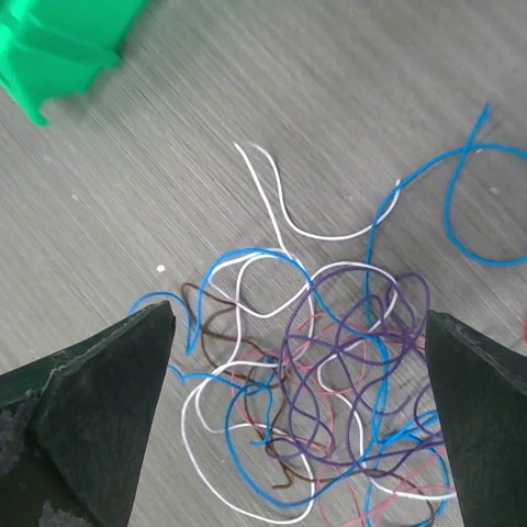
<question>The green bin seen at (x=45, y=43) — depth? (in millimeters) A rough figure will do.</question>
<answer>245</answer>
<question>Which side would I find the green bin seen at (x=45, y=43) on relative to my fingers, left or right?</question>
<answer>left</answer>
